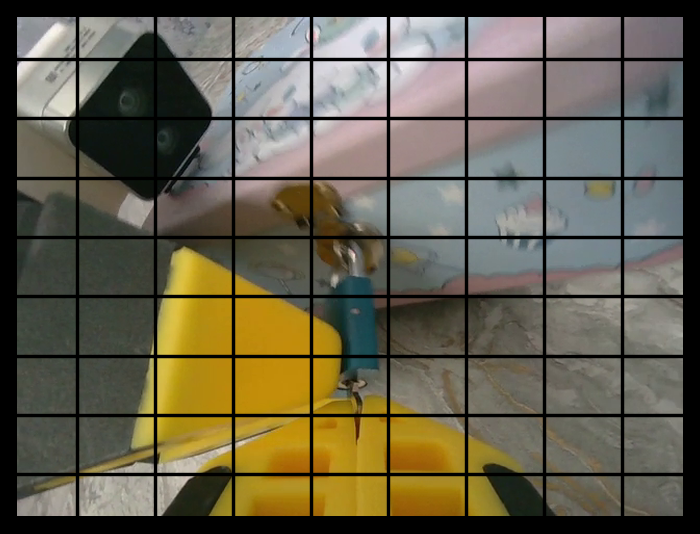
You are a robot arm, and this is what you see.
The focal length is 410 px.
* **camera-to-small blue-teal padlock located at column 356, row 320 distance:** 3.7 inches
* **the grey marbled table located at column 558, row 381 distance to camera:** 5.0 inches
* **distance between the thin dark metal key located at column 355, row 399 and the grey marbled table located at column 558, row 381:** 2.9 inches
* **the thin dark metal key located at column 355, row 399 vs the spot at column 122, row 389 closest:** the spot at column 122, row 389
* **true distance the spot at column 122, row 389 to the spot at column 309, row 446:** 1.3 inches
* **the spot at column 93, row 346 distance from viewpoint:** 2.5 inches
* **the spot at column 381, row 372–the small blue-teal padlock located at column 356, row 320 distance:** 3.2 inches
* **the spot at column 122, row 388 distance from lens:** 2.6 inches
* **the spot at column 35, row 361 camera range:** 2.4 inches
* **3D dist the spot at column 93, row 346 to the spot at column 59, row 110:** 2.6 inches
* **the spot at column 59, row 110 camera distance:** 3.8 inches
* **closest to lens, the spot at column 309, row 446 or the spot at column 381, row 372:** the spot at column 309, row 446
